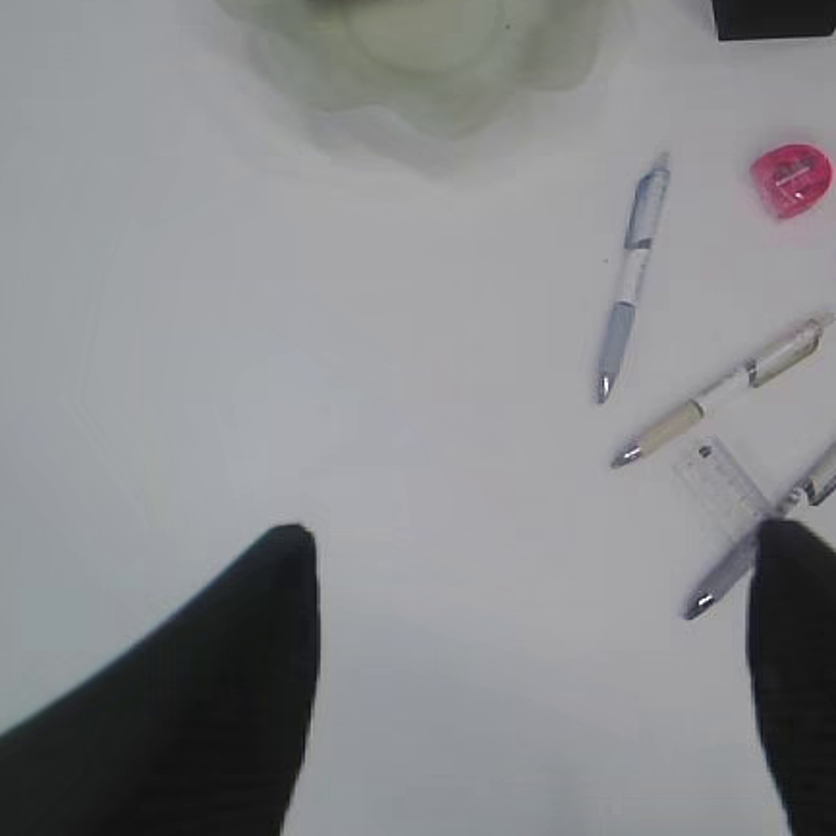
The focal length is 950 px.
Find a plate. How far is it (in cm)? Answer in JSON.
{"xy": [501, 20], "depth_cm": 54.9}
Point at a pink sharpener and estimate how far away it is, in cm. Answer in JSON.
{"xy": [792, 174], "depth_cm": 52.5}
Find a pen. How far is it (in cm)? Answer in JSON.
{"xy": [651, 194], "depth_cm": 52.2}
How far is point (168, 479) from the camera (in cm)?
46.7
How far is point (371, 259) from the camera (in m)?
0.506
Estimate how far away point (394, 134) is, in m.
0.528
